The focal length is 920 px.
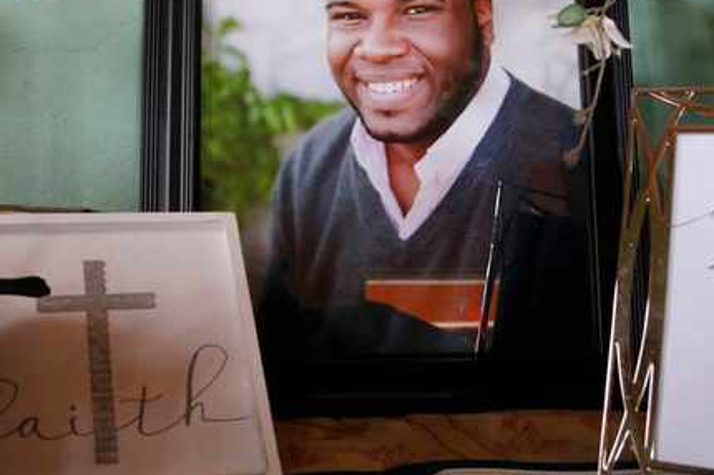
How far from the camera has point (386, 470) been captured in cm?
83

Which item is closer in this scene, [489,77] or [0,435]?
[0,435]

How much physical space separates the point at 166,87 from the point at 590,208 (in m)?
0.47

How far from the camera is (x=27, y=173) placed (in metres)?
0.99

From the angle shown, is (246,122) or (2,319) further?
(246,122)

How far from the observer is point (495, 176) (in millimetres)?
992

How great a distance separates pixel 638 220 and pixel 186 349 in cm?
40

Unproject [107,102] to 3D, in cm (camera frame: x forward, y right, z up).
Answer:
(99, -28, 15)

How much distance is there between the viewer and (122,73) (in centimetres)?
100

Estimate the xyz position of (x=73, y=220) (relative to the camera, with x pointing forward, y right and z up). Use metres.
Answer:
(0.77, -0.24, 0.02)

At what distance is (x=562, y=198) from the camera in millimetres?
1000

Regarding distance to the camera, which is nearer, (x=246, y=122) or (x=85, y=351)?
(x=85, y=351)

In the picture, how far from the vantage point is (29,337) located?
2.43 feet

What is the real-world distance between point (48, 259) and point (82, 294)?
0.04 meters

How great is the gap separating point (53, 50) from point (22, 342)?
386 mm

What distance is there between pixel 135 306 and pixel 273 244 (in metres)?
0.23

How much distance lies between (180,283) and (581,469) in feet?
1.28

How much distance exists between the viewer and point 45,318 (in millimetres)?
744

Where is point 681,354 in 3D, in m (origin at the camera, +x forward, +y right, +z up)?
(0.73, 0.25, -0.09)

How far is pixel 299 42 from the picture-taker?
0.97m

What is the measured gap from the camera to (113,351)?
76cm
